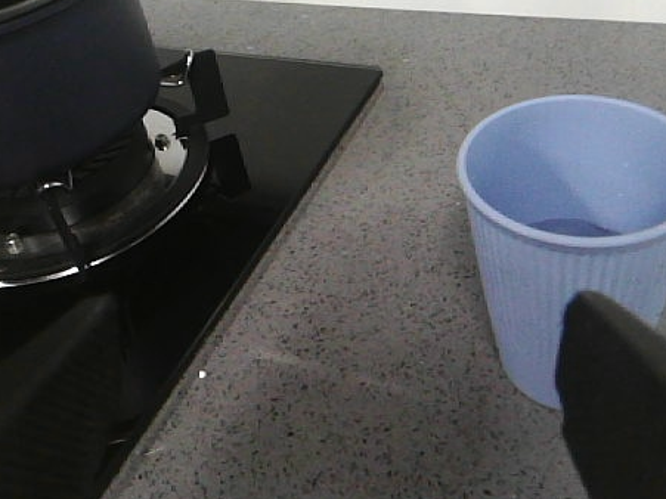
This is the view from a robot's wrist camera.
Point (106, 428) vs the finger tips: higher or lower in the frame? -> Point (106, 428) is lower in the frame.
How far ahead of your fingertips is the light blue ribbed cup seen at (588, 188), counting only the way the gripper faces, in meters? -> About 0.175 meters.
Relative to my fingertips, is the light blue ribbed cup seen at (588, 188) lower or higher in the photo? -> In the photo, the light blue ribbed cup seen at (588, 188) appears higher than the fingertips.
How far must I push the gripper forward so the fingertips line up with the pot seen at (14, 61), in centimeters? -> About 21.3 centimeters, forward only.
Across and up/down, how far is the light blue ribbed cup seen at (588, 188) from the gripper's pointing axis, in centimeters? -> Go 10.1 centimeters right and 4.9 centimeters down.
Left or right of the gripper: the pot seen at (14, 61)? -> Hmm, left.
